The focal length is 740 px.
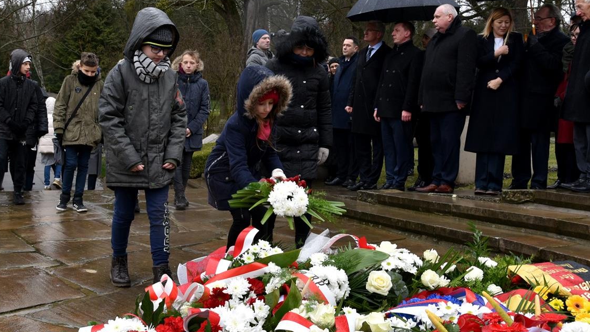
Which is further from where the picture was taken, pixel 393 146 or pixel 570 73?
pixel 393 146

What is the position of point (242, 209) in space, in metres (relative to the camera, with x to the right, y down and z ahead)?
(-0.34, 0.28, 4.78)

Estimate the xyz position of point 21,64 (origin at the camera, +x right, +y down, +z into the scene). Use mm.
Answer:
(-3300, -1229, 8767)

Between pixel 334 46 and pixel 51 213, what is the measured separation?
47.6 feet

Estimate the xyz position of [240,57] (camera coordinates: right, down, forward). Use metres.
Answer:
(-1.16, -2.29, 15.54)

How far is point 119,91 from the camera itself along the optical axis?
4.94 meters

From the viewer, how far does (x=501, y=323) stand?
235 cm

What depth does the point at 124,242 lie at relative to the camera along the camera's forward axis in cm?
498

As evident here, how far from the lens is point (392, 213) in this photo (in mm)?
7374

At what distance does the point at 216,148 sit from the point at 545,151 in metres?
3.84

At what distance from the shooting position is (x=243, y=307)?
272 centimetres

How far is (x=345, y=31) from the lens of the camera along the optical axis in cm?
2094

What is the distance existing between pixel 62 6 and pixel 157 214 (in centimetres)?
2128

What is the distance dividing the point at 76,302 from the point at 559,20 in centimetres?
517

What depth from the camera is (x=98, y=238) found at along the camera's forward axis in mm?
6743

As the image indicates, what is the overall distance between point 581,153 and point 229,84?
32.8 ft

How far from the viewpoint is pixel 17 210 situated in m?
8.38

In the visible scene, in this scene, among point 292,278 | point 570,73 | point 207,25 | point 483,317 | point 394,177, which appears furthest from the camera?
point 207,25

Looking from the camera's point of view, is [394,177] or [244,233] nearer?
[244,233]

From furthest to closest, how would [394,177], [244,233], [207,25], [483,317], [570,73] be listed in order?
[207,25], [394,177], [570,73], [244,233], [483,317]

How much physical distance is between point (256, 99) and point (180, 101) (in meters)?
0.75

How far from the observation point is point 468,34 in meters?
7.39

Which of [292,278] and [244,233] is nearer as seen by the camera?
[292,278]
